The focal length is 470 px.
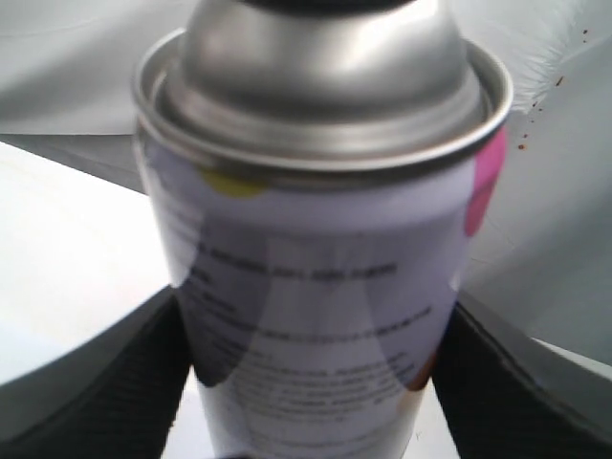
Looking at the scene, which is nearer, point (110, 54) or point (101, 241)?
point (101, 241)

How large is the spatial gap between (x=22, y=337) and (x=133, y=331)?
42.3 cm

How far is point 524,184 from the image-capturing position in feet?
2.80

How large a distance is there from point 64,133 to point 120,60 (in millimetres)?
219

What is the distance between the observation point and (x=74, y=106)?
3.079 feet

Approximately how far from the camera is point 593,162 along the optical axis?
814 millimetres

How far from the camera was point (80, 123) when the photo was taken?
0.95 m

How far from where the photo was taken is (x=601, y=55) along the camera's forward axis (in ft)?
2.42

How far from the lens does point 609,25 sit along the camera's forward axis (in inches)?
28.10

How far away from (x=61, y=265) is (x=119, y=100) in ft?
1.58

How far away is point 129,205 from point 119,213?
2.4cm

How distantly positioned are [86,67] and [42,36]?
0.09 metres

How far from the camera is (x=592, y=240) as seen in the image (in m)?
0.88

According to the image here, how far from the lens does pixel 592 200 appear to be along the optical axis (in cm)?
84.3

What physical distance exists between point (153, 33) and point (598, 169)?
0.81 metres

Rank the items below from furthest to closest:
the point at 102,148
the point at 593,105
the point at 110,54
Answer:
the point at 102,148 → the point at 110,54 → the point at 593,105

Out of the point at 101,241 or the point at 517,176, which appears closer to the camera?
the point at 101,241

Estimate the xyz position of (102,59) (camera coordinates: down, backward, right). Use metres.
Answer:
(-0.279, -0.876, -0.372)

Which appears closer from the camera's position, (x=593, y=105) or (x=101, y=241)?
(x=101, y=241)

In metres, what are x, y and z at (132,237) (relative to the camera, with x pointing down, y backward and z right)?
(0.033, -0.590, -0.215)

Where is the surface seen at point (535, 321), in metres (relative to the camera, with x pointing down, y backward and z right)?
(0.225, -0.969, 0.471)

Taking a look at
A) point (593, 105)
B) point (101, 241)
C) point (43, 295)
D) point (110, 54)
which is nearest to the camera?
point (43, 295)

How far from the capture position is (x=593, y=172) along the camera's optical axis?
2.696 feet
